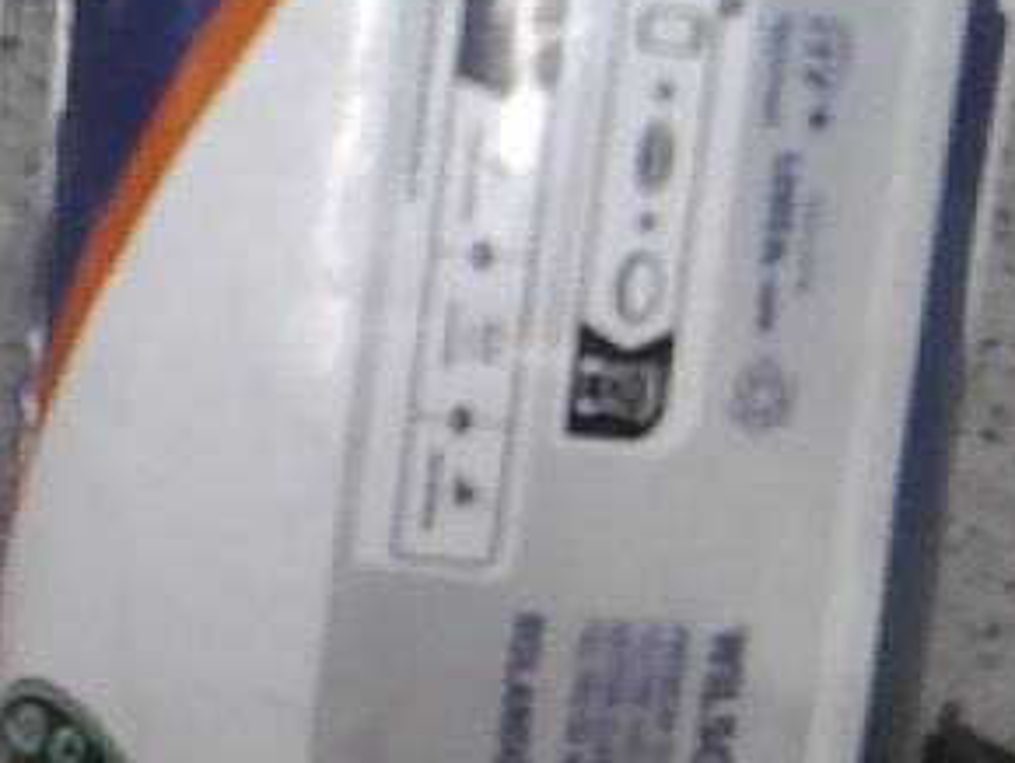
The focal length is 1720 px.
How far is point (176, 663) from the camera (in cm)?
9.2
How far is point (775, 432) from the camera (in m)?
0.091
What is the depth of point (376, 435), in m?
0.088
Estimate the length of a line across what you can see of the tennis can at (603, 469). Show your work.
Actual size ≈ 5.1 cm
Opposite edges: (35, 413), (937, 503)
Apparent size = √((937 − 35)² + (503 − 413)²) = 906 px
